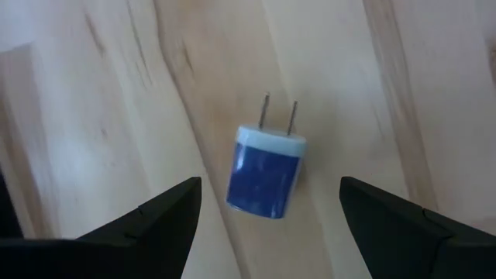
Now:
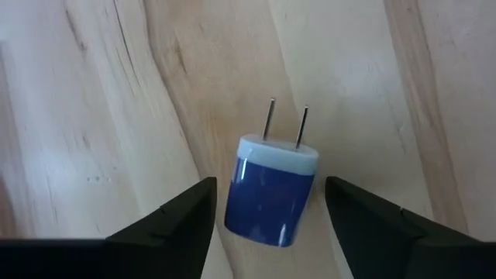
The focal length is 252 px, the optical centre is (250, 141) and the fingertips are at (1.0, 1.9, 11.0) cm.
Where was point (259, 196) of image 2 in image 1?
[256, 176]
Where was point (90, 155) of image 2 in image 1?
[108, 145]
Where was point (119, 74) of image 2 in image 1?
[133, 72]
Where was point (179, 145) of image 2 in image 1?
[186, 135]
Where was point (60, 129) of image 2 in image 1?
[81, 122]
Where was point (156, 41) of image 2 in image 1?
[166, 44]
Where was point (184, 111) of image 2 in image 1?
[190, 105]
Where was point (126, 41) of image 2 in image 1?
[140, 44]
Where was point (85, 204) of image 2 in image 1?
[102, 190]
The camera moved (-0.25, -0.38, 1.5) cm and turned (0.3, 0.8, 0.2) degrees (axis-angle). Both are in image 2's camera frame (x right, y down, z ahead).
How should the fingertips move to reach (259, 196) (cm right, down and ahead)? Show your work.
Same point in image 1: (256, 176)
Lens distortion: small
Without the rotation = (256, 176) rotated by (-0.3, -0.8, -0.2) degrees = (253, 177)
Disparity in y = 177 - 196 = -19 px
Pixels from centre = 177 - 141 = 36 px
Depth = (focal length * move down - pixels from centre * move ahead) / disparity = (252 * (-0.38) - 36 * 1.5) / (-19) = (-95.76 - 54) / (-19) = -149.76 / (-19) = 7.9 cm
Right of the camera = (x - centre x) * depth / focal length = (259 - 250) * 7.9 / 252 = 0.3 cm
Down from the camera = (y - centre y) * depth / focal length = (196 - 141) * 7.9 / 252 = 1.7 cm
Offset = (right, down, depth) - fingertips = (0.3, 1.7, 7.9) - (1.0, 1.9, 11.0) = (-0.7, -0.2, -3.1) cm
Between the fingers? maybe
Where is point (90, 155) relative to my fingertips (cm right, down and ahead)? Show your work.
Same point in image 1: (108, 145)
Lens distortion: small
Without the rotation = (108, 145) rotated by (-0.3, -0.8, -0.2) degrees = (103, 147)
Disparity in x = 103 - 90 = 13 px
Pixels from centre = 103 - 250 = -147 px
Depth = (focal length * move right - pixels from centre * move ahead) / disparity = (252 * (-0.25) - (-147) * 1.5) / 13 = (-63 - (-220.5)) / 13 = 157.5 / 13 = 12.1 cm
Right of the camera = (x - centre x) * depth / focal length = (90 - 250) * 12.1 / 252 = -7.7 cm
Down from the camera = (y - centre y) * depth / focal length = (155 - 141) * 12.1 / 252 = 0.7 cm
Offset = (right, down, depth) - fingertips = (-7.7, 0.7, 12.1) - (1.0, 1.9, 11.0) = (-8.7, -1.2, 1.1) cm
Between the fingers? no
